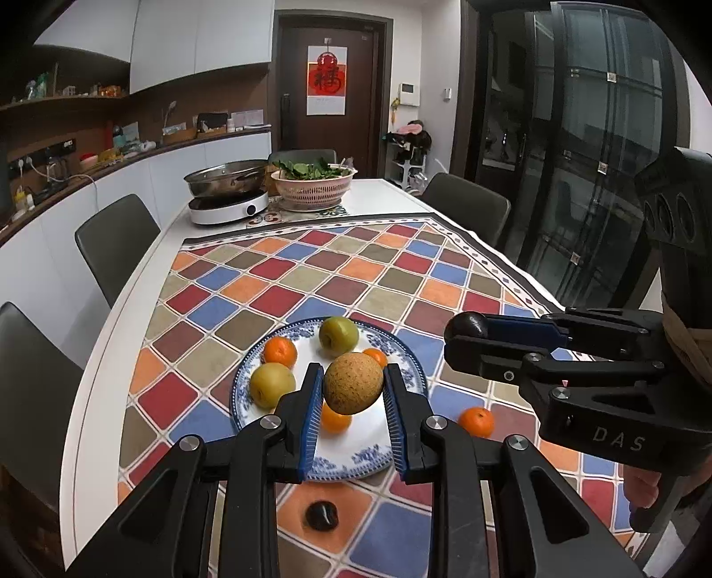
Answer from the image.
Question: Suppose the fingers open to 4 cm. Is the round speckled tan fruit at pixel (354,376) narrow enough to slip between them? Return a boolean.
Answer: True

Question: what's the camera-frame offset from the round speckled tan fruit at pixel (354,376) to the plate at pixel (357,452) (left/right, up/down, forward/back)?
Answer: Right 0.3 cm, then down 11.2 cm, then forward 12.3 cm

Question: does moving the orange at pixel (280,350) to the round speckled tan fruit at pixel (354,376) mean bringing it closer to the camera or farther from the camera?
Answer: Closer

Question: Is the orange at pixel (280,350) located up or down from the plate at pixel (357,452), as seen in the picture?
Answer: Up

